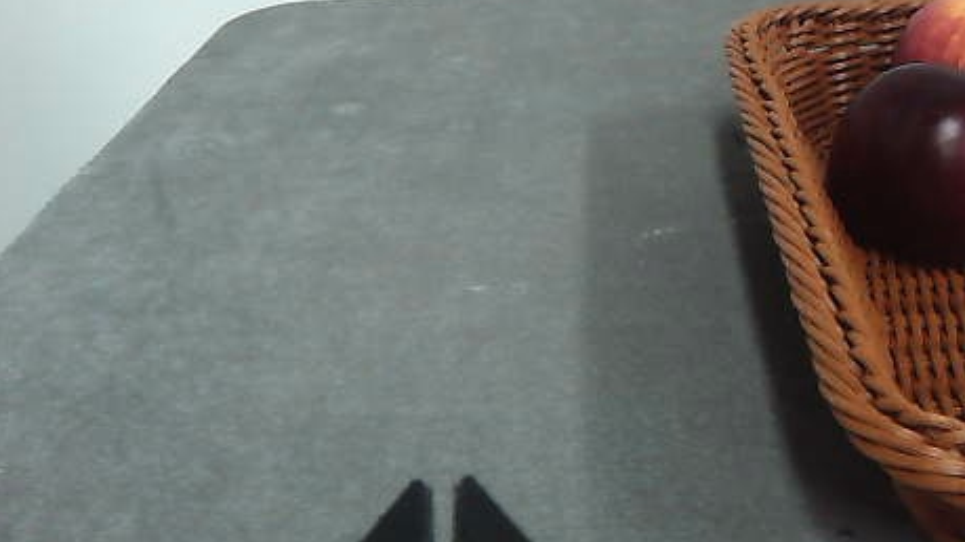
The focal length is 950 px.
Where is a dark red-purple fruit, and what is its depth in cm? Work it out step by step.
Pixel: (930, 152)
Endpoints: (909, 257), (956, 69)
Apparent span = √((956 − 909)² + (257 − 69)²) = 194 px
Actual span ≈ 6.4 cm
Depth = focal length × actual span ÷ apparent span = 950 × 6.4 ÷ 194 = 31.3 cm
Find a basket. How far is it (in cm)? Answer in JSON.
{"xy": [959, 372], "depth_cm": 28.8}
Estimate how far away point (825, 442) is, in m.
0.28
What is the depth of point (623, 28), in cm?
61.4
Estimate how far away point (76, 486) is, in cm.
30.5
